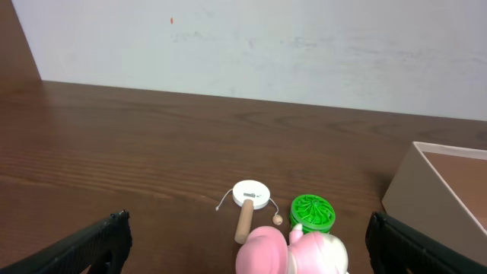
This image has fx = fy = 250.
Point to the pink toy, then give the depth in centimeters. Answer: x=293, y=251, 23.2 centimeters
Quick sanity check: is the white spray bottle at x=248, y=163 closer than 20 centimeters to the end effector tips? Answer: white spray bottle not found
